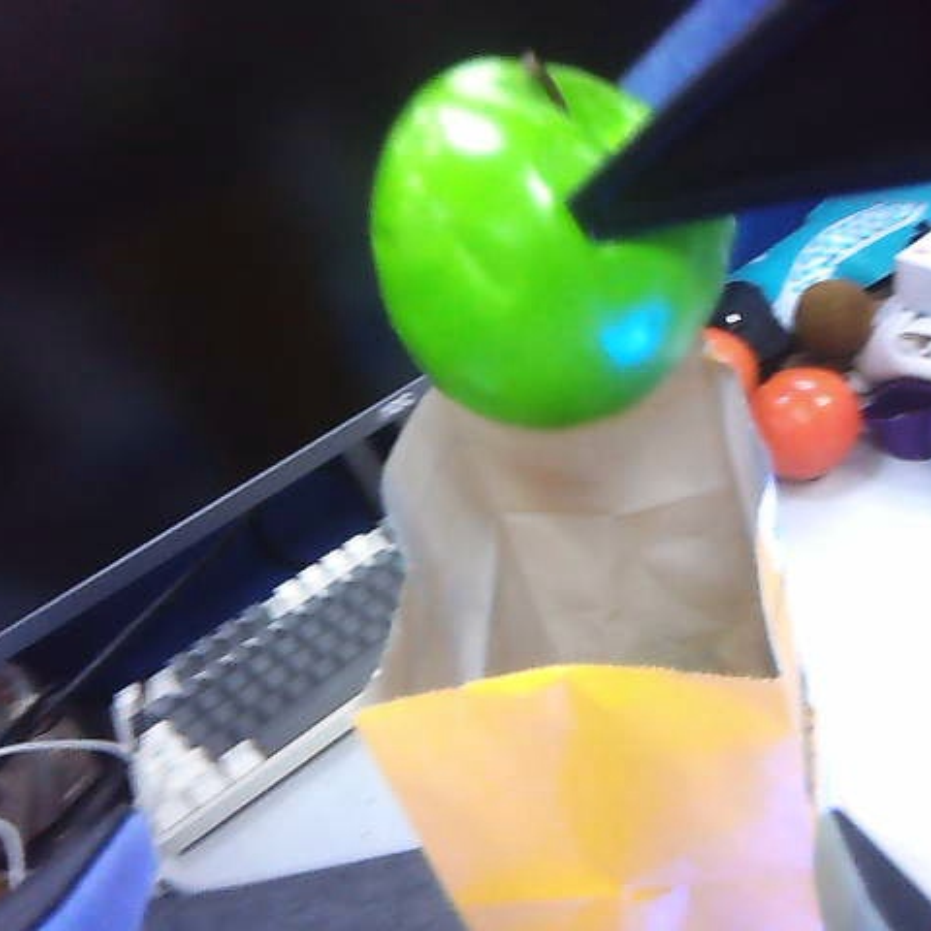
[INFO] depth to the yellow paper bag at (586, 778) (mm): 203
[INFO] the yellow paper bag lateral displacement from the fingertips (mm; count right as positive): +14
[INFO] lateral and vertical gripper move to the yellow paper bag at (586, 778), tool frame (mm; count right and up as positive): [+14, -82]
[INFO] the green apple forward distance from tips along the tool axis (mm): 100
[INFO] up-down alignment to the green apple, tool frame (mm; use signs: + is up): +36
